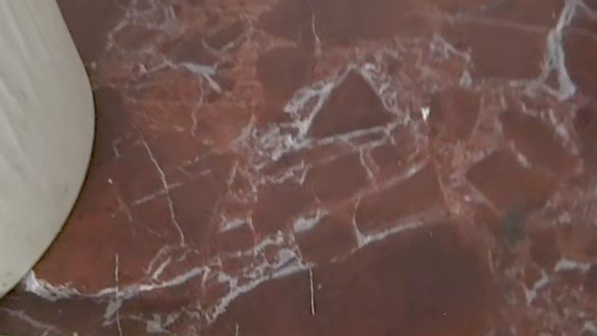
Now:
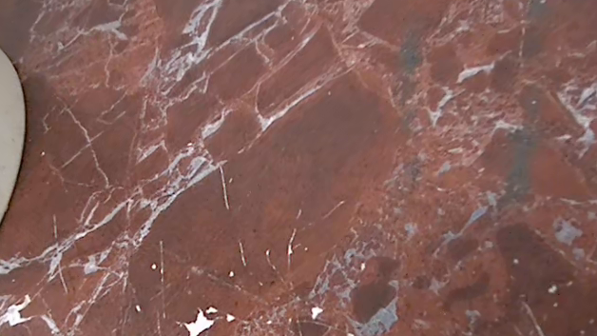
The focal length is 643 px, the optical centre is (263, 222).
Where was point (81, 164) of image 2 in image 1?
[154, 209]
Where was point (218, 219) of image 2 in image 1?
[302, 322]
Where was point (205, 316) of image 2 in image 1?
out of view
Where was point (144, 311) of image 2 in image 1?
out of view
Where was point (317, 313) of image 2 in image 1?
out of view
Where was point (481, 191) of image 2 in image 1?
out of view
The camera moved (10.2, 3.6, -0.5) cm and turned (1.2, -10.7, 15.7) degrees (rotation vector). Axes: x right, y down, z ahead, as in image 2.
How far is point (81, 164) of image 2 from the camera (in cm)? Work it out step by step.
In image 1: (154, 209)
Lens distortion: small
With the camera's turn undone = (154, 209) rotated by (-1.2, 10.7, -15.7) degrees = (276, 236)
Disparity in x = 276 - 81 = 195 px
Pixels from centre = 276 - 263 = 13 px
Depth = (focal length * move right - pixels from centre * move ahead) / disparity = (643 * 10.2 - 13 * (-0.5)) / 195 = (6558.6 - (-6.5)) / 195 = 6565.1 / 195 = 33.7 cm
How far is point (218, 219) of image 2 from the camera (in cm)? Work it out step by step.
In image 1: (302, 322)
Lens distortion: small, but non-square pixels can throw off triangulation
Depth by eye: about 28.4 cm
